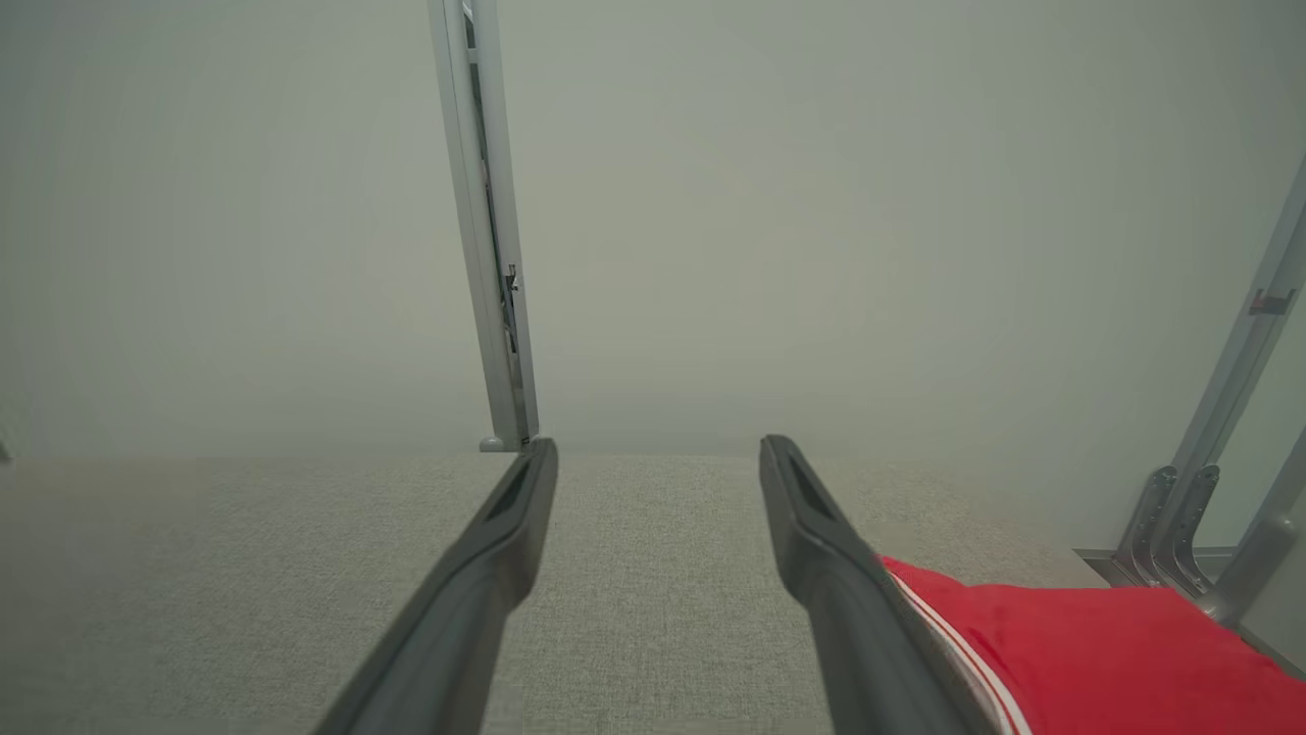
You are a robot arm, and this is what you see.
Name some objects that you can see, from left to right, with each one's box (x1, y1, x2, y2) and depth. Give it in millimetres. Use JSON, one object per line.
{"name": "metal frame post", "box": [428, 0, 538, 452], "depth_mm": 585}
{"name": "metal frame post", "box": [474, 0, 539, 437], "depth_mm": 618}
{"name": "red cloth", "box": [883, 557, 1306, 735], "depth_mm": 238}

